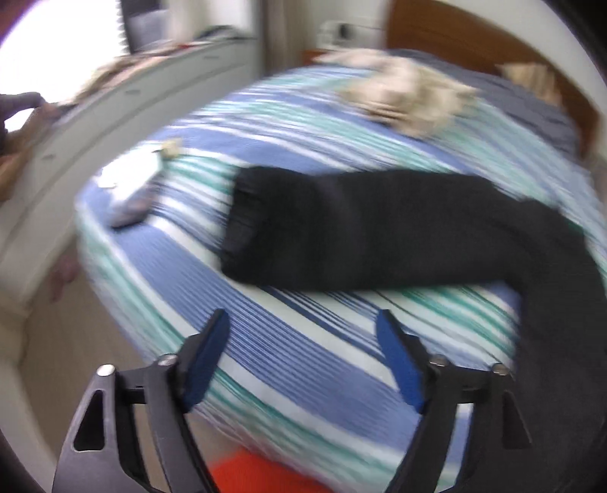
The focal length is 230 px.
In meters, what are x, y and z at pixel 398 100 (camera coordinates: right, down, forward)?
(0.194, -0.304, 0.372)

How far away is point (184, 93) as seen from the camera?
1.12 metres

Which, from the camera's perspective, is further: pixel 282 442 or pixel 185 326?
pixel 185 326

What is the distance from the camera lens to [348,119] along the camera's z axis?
14.05 inches

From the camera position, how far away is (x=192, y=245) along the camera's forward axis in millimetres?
215

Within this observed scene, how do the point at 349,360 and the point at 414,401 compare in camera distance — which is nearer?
the point at 414,401

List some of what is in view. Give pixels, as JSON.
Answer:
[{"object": "white dresser", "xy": [114, 114]}]

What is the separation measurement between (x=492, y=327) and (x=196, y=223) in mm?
333

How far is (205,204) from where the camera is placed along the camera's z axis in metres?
0.25

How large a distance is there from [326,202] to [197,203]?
0.14m

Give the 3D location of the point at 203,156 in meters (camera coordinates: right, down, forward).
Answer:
(-0.143, -0.138, 0.301)

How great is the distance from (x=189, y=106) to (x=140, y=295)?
1552 millimetres

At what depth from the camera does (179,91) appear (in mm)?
1081

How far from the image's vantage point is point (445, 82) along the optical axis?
0.45 metres

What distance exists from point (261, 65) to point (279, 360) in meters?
2.04

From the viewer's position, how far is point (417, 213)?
0.740 feet

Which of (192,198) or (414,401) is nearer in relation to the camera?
(414,401)

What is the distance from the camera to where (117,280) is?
19.0 cm
